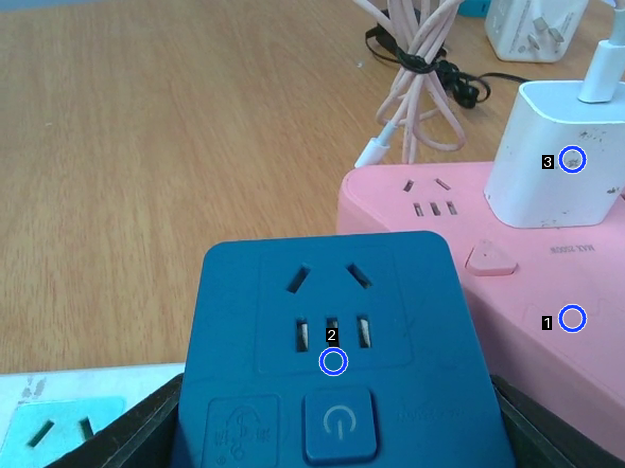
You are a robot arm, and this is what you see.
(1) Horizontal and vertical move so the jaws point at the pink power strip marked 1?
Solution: right: 6.8 centimeters, then up: 0.2 centimeters
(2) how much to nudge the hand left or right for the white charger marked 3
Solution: right: 6.9 centimeters
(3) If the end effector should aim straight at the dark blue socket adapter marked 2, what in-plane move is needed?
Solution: left: 0.1 centimeters, then up: 1.8 centimeters
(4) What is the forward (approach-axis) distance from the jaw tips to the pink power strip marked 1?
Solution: 3.0 centimeters
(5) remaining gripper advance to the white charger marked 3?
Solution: 5.2 centimeters
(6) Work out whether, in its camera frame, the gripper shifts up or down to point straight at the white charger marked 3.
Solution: up
